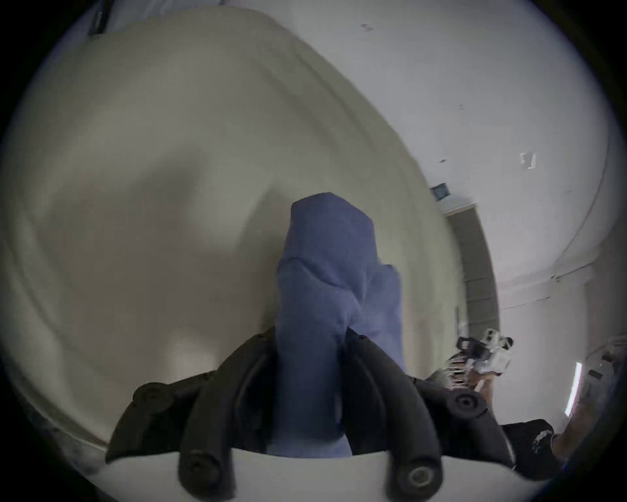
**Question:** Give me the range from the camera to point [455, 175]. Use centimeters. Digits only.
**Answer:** 106.7

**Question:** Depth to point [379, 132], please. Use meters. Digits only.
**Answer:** 0.526

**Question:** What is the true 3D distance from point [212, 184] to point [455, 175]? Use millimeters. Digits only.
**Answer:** 1590

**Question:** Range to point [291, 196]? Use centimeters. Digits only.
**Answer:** 17.6

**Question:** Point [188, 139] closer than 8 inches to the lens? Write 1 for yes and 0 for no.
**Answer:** 1

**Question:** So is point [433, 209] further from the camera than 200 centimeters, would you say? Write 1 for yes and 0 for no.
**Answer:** 0

